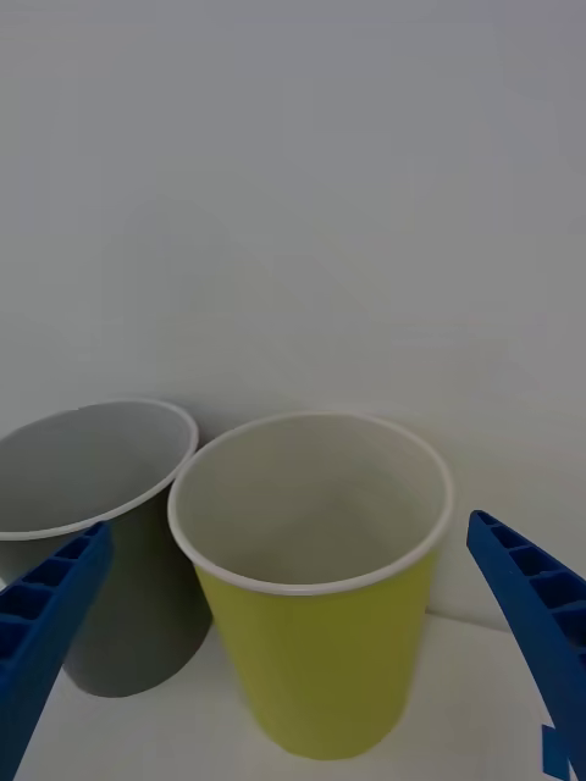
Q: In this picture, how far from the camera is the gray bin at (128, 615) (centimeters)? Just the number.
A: 39.8
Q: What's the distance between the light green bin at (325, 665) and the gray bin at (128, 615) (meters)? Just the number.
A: 0.179
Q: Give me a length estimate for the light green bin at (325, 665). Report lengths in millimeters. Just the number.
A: 275
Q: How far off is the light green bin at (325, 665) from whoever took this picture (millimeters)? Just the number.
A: 314
